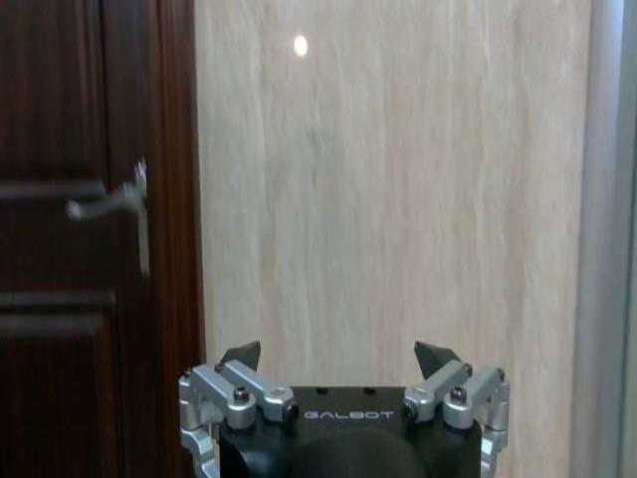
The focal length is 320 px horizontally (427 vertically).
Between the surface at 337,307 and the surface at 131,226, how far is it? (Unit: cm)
Approximately 34.4 cm.

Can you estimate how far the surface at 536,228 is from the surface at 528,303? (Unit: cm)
~7.3 cm

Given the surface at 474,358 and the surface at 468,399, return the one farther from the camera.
The surface at 474,358 lies farther out.

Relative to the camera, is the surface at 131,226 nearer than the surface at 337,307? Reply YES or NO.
NO

